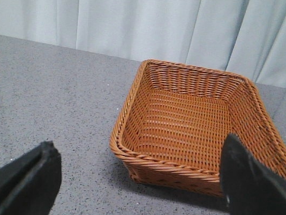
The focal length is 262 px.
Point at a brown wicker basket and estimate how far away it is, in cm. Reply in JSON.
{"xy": [190, 121], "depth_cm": 50.2}
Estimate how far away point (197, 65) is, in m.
0.74
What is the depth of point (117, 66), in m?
0.70
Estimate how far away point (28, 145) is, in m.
0.40
